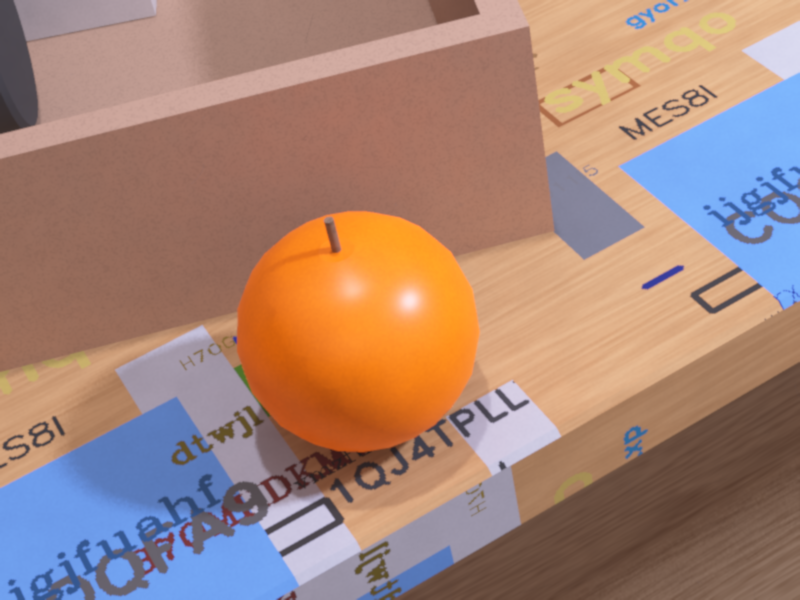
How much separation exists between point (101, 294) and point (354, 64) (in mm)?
103

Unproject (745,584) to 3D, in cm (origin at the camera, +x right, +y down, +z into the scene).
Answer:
(25.3, 20.9, 108.8)

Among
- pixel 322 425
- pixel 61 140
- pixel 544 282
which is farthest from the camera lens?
pixel 544 282

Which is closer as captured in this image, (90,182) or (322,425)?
(322,425)

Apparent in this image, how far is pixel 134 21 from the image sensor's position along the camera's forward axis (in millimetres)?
569

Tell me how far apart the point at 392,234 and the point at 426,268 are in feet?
0.04

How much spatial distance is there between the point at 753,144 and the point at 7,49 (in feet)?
0.81

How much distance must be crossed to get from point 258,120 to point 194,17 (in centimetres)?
17.5

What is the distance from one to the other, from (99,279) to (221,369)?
0.144ft

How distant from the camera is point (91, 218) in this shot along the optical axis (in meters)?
0.41

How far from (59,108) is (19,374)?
0.13 meters

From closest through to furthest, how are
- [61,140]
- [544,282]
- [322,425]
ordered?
[322,425], [61,140], [544,282]

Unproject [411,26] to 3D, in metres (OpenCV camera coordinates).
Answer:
(0.004, -0.099, 0.536)

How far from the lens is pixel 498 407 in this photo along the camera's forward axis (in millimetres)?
405

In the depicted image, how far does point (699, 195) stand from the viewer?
1.482ft

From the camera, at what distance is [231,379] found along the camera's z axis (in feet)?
1.41

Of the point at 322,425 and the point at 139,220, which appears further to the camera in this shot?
the point at 139,220

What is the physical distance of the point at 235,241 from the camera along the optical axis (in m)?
0.43

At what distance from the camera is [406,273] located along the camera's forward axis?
36.8 centimetres

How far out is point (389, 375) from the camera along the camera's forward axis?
0.36 m

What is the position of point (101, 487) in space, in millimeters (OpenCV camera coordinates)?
(-82, 51, 408)

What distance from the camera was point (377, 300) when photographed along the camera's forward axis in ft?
1.19

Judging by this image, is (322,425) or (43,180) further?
(43,180)
